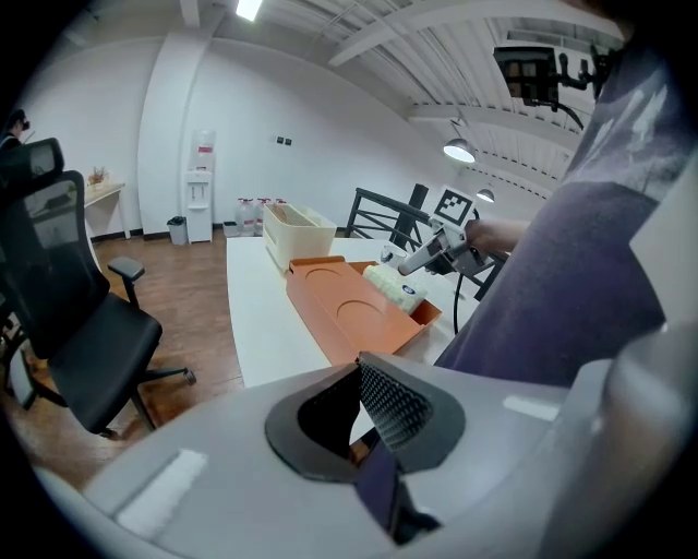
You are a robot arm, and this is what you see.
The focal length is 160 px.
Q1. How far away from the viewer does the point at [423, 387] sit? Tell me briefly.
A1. The point at [423, 387] has a depth from the camera of 63 millimeters.

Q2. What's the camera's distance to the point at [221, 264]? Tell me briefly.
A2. The range from the camera to the point at [221, 264] is 1360 millimeters.

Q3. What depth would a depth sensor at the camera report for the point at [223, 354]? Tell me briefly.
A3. Seen from the camera, the point at [223, 354] lies at a depth of 782 millimeters.

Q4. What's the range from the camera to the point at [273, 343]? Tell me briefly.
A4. Seen from the camera, the point at [273, 343] lies at a depth of 242 millimeters.

